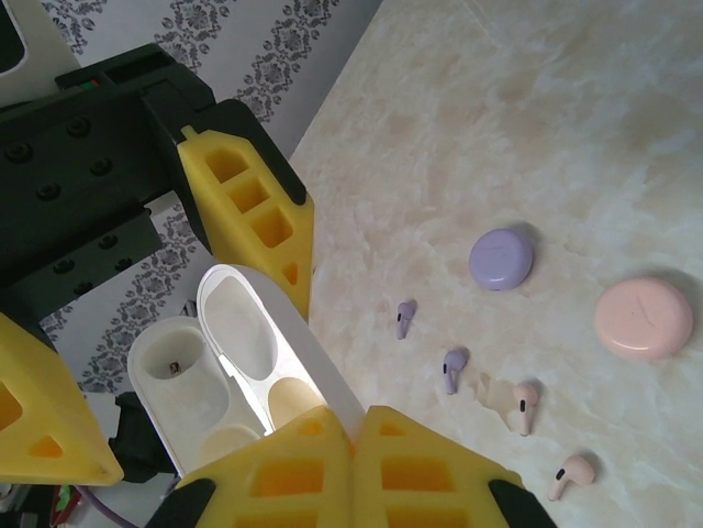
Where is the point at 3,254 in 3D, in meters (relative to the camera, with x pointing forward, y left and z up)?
(0.130, 0.106, 0.004)

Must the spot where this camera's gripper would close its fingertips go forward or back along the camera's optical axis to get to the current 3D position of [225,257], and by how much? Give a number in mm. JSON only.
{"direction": "forward", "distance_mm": 52}

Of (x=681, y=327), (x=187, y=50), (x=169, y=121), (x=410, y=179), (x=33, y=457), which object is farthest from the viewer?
(x=187, y=50)

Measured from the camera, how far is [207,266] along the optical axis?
793mm

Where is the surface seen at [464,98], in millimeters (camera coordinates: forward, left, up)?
(444, -116, 175)

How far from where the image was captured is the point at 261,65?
68.3 cm

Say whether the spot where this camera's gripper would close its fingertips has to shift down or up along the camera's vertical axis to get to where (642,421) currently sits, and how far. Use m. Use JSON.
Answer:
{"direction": "down", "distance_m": 0.051}

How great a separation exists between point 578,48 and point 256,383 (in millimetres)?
391

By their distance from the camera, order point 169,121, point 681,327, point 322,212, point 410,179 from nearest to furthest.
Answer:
point 169,121 < point 681,327 < point 410,179 < point 322,212

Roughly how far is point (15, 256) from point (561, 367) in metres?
0.294

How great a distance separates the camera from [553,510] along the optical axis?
258 millimetres

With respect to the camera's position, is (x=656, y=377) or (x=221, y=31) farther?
(x=221, y=31)

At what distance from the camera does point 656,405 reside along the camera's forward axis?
9.43 inches

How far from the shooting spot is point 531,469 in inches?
10.83

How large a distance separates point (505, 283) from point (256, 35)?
0.566 metres

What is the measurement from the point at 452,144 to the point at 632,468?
0.310 m

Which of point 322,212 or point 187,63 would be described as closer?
point 322,212

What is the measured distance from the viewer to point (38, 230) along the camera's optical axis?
0.439ft

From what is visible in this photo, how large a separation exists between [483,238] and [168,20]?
21.72 inches

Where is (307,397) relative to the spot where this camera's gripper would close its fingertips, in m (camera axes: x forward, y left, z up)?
(0.004, 0.011, 0.006)

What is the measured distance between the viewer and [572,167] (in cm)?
32.7

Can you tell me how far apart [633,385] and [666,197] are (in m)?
0.121

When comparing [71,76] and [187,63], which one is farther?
[187,63]

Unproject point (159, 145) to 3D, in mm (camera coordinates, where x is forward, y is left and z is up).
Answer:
(142, 63, 41)

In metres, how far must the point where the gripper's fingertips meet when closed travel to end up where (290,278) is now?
0.049

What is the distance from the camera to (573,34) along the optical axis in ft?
1.209

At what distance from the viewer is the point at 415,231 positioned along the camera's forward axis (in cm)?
42.8
